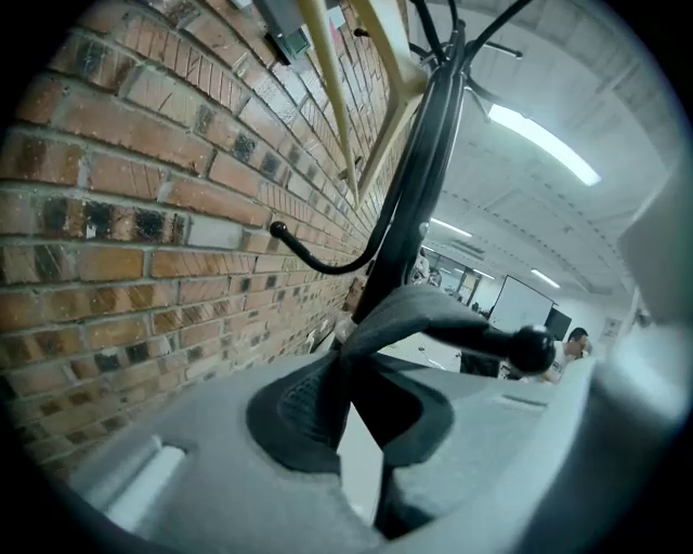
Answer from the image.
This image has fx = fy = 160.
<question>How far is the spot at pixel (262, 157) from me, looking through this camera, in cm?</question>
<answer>Around 27.7 cm</answer>
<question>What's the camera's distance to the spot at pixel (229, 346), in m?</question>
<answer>Around 0.407 m</answer>
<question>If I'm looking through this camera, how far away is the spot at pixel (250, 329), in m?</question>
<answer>Around 0.480 m</answer>
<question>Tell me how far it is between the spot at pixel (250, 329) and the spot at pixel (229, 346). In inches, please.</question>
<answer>Around 3.5 in</answer>
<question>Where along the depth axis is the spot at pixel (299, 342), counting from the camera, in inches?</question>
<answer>Around 37.8 in</answer>
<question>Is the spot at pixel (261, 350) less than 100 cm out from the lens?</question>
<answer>Yes</answer>
